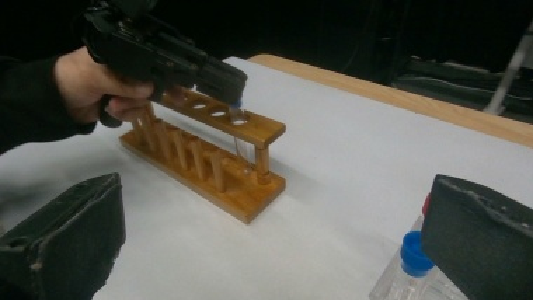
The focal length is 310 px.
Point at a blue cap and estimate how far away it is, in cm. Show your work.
Pixel: (417, 264)
Opposite edges: (405, 235), (422, 275)
Apparent size = sqrt((422 - 405)**2 + (275 - 235)**2) = 43 px
Real size ~ 2.1 cm
Distance = focal length * real size / apparent size = 310 * 2.1 / 43 = 15.1 cm
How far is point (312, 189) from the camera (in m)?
0.342
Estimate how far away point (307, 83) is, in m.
0.547
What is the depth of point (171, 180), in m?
0.376
